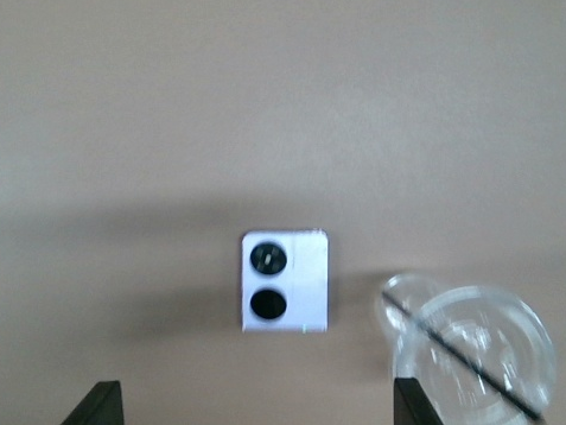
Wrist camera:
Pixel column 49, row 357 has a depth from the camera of 0.41 meters.
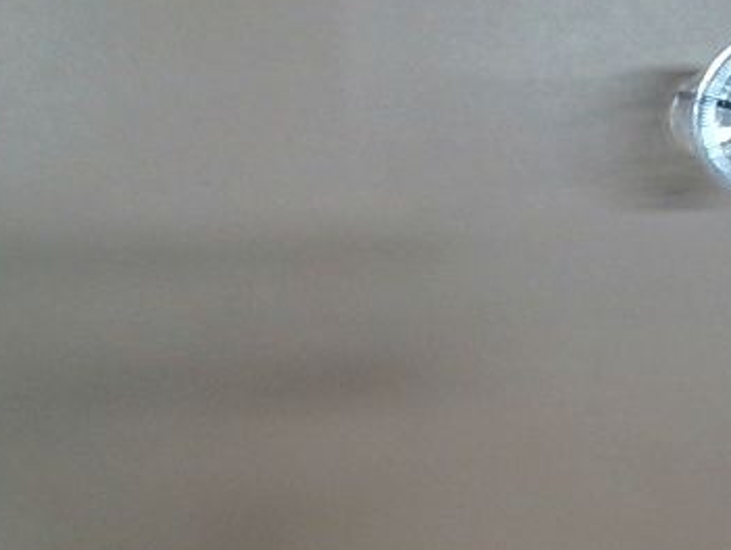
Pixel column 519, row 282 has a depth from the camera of 0.61 meters.
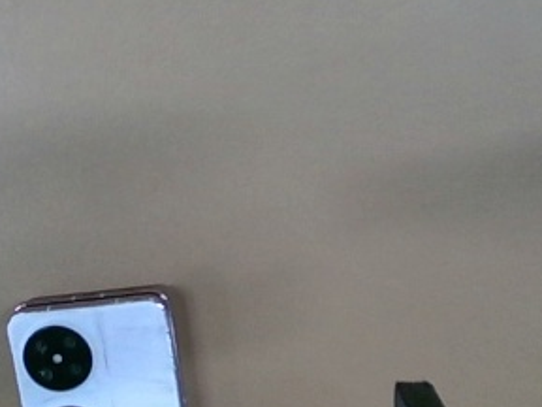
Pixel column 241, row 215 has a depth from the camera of 0.33 meters.
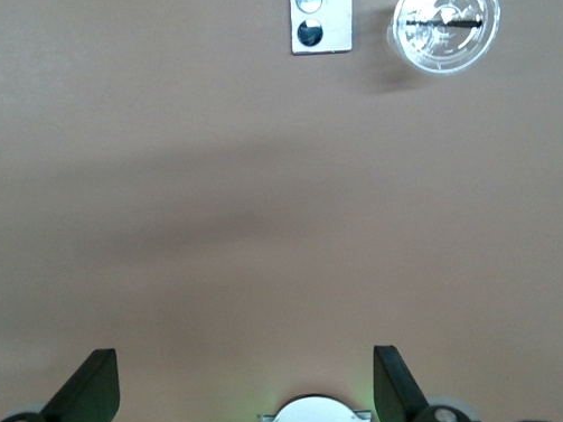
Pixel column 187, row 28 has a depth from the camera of 0.55 meters.
